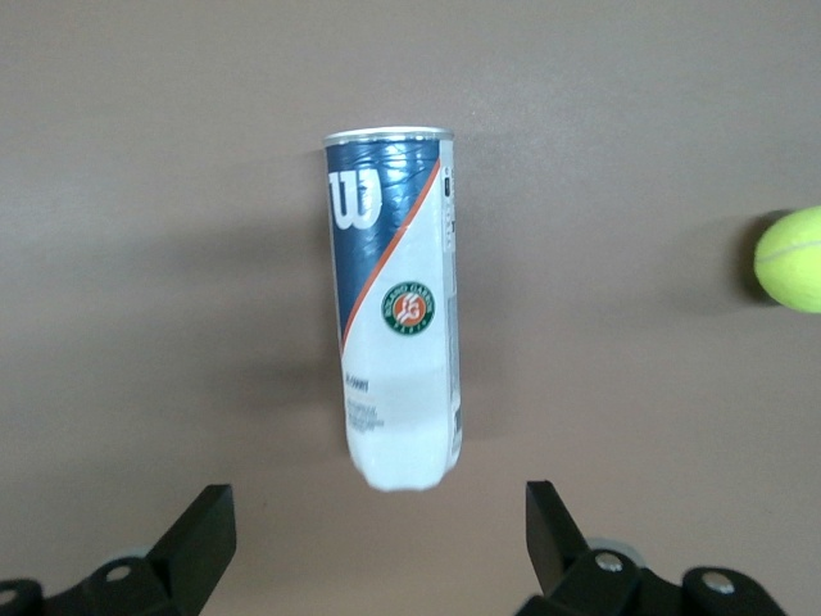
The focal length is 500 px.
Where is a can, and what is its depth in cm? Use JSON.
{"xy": [391, 309], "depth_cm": 27.3}
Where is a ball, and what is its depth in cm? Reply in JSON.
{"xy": [789, 257], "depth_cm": 29.6}
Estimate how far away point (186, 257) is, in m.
0.331
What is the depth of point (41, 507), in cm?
37.1
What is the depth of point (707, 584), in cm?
9.5
